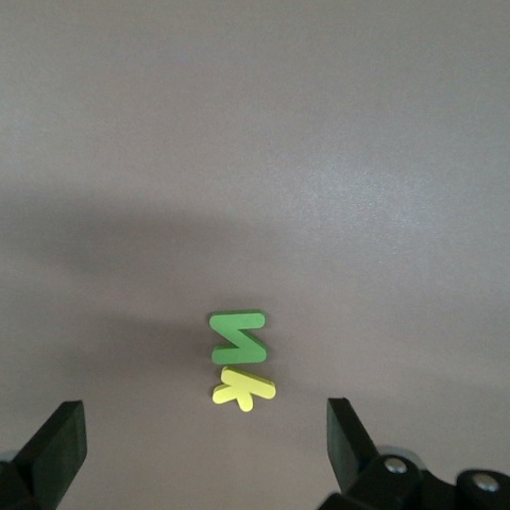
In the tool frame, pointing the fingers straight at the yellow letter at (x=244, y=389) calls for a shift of 1.8 cm right and 2.8 cm down.
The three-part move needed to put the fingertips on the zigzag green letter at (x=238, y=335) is 1.4 cm right, 0.5 cm up and 7.6 cm forward.
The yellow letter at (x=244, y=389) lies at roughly 24.3 cm from the camera.
